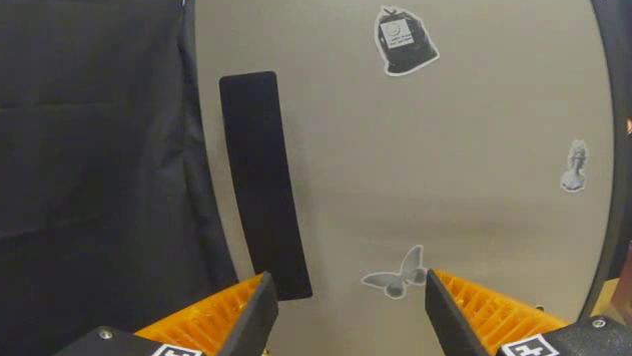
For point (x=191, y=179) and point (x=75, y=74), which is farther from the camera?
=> Point (x=191, y=179).
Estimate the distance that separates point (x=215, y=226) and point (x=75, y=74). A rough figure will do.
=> 675 mm.
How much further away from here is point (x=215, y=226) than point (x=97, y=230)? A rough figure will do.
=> 287 mm.
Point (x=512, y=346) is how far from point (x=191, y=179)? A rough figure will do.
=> 1034 mm.
